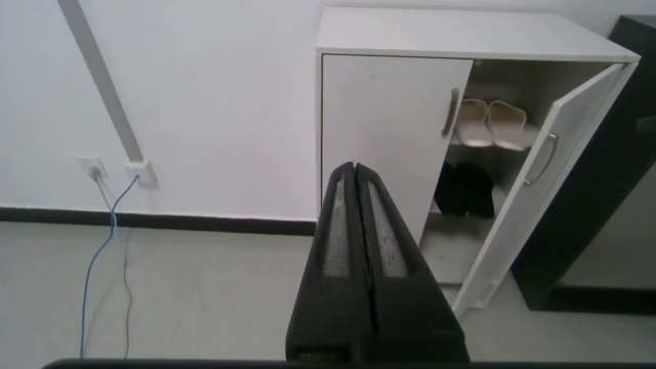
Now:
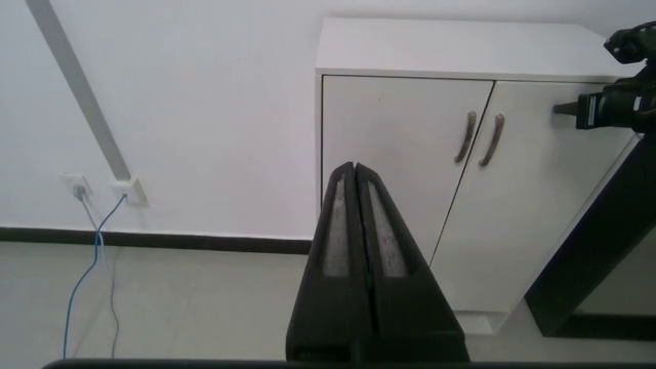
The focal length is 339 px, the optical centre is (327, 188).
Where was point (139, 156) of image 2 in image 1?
[152, 139]
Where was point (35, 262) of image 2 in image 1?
[52, 242]
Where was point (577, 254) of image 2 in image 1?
[558, 229]
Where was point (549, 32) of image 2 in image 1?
[529, 20]
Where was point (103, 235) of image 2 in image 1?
[116, 216]
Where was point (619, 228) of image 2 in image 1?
[594, 200]
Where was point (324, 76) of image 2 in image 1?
[324, 55]
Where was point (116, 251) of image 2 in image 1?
[128, 232]
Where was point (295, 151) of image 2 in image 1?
[298, 134]
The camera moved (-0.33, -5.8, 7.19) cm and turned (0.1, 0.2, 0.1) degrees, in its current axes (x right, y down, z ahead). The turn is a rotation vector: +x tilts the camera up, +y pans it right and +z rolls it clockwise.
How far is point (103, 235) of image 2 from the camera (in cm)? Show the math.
Same point in image 1: (116, 216)
Lens distortion: small
With the camera's turn undone = (116, 216) rotated by (-0.1, -0.2, -0.1) degrees = (114, 217)
Shift in y = 217 - 235 = -18 px
Pixels from centre = 217 - 188 = 29 px
Depth = (focal length * move down - pixels from centre * move ahead) / shift = (339 * (-5.8) - 29 * 7.19) / (-18) = (-1966.2 - 208.51) / (-18) = -2174.71 / (-18) = 120.8 cm
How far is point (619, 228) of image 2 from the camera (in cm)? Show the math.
Same point in image 1: (594, 200)
Lens distortion: small
With the camera's turn undone = (594, 200) rotated by (-0.1, -0.2, -0.1) degrees = (592, 200)
Shift in y = 200 - 228 = -28 px
Pixels from centre = 200 - 188 = 12 px
Depth = (focal length * move down - pixels from centre * move ahead) / shift = (339 * (-5.8) - 12 * 7.19) / (-28) = (-1966.2 - 86.28) / (-28) = -2052.48 / (-28) = 73.3 cm
